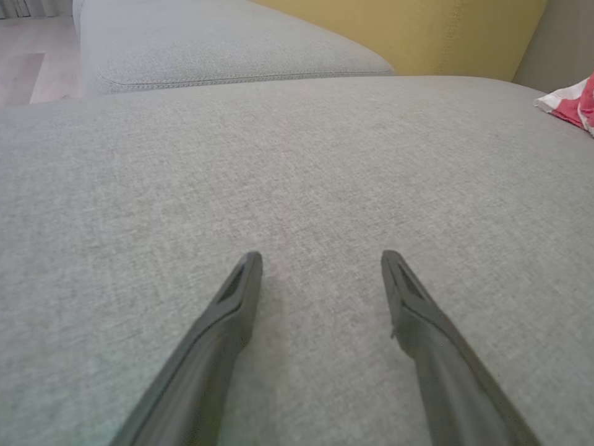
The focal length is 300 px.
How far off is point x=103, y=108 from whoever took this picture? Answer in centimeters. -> It's about 28.4 cm away.
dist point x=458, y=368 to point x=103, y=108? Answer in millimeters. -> ~332 mm
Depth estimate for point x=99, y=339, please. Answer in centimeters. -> Estimated at 9.0 cm.
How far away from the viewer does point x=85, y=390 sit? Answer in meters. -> Estimated at 0.079 m.
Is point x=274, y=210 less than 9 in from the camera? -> yes
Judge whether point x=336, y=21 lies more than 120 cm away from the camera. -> no
